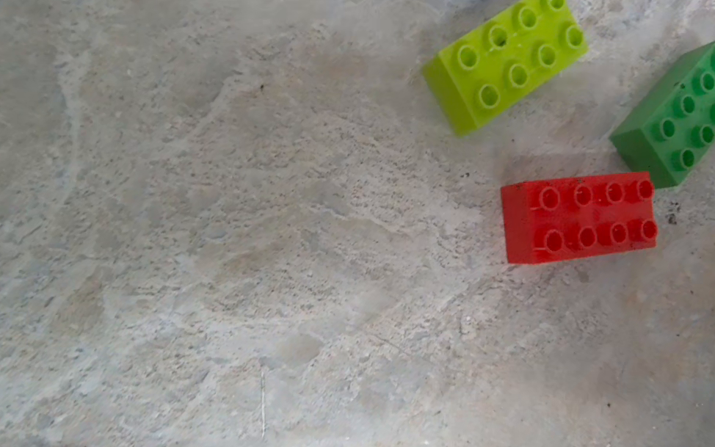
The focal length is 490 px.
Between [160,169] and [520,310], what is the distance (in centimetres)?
15.1

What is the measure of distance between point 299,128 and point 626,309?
16.5cm

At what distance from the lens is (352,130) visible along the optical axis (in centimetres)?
19.2

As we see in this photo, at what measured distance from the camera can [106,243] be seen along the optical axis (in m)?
0.170

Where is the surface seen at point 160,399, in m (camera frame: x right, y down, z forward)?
(-0.066, 0.056, 0.172)

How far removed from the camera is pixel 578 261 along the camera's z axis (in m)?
0.215

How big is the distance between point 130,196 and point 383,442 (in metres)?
0.125

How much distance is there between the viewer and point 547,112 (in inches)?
8.42

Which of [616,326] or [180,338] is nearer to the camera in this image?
[180,338]

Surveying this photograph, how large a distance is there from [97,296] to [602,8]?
9.38 inches

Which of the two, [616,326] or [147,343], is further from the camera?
[616,326]

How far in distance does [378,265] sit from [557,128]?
0.330 ft

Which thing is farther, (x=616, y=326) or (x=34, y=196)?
(x=616, y=326)

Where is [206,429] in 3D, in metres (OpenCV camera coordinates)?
(-0.052, 0.067, 0.175)

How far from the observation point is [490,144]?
206mm

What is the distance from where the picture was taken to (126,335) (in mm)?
170

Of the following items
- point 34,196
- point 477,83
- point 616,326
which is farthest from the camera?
point 616,326

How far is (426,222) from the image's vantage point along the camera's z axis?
0.648 ft

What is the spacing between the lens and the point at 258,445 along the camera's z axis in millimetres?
178

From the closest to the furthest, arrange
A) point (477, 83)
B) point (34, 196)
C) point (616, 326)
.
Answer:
point (34, 196) < point (477, 83) < point (616, 326)

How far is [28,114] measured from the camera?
16.6cm

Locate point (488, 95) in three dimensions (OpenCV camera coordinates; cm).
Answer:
(5.1, -4.6, 18.7)

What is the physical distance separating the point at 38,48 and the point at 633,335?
0.848 ft
